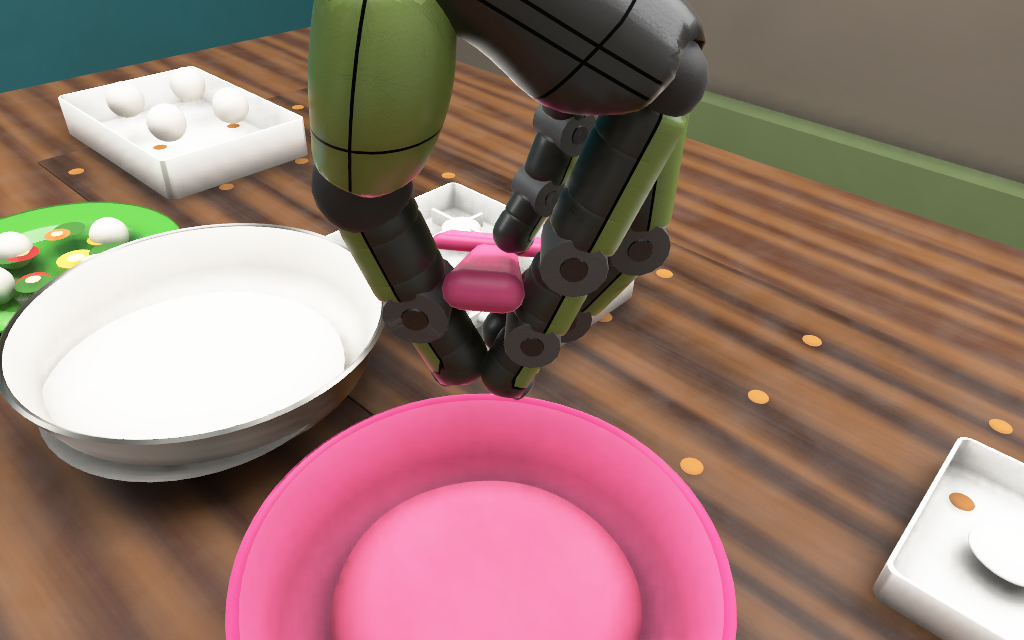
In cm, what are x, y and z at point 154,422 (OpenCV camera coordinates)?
(-23.4, 6.7, 48.5)

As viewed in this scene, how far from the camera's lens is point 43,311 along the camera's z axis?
54.0 centimetres

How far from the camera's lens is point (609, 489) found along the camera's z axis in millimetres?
441

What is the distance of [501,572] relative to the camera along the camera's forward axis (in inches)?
14.61

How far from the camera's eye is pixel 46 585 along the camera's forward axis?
429 millimetres

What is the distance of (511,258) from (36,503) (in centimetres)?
41.0

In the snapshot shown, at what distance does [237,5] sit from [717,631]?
7.652 feet

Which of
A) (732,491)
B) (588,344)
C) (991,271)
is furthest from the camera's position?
(991,271)

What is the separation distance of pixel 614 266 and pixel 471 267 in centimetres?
3.8

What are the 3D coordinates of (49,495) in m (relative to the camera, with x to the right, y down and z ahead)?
(-0.301, 0.114, 0.482)

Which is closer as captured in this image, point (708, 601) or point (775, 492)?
point (708, 601)

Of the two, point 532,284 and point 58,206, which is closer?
point 532,284

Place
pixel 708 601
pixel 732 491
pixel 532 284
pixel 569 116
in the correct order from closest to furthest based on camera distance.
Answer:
pixel 532 284
pixel 569 116
pixel 708 601
pixel 732 491

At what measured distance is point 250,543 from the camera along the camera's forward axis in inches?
14.28

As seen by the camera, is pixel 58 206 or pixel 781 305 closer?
pixel 781 305

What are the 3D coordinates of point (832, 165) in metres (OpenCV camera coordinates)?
(0.663, -0.320, 1.534)

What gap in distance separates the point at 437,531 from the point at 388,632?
0.188ft

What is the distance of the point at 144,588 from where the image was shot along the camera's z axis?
430 mm

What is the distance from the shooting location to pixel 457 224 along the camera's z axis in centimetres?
73.1

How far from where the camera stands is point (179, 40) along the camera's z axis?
6.942ft

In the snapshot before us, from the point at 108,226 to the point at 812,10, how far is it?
1382 mm

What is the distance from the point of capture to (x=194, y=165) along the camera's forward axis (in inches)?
31.58

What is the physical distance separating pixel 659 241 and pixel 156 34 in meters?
2.27
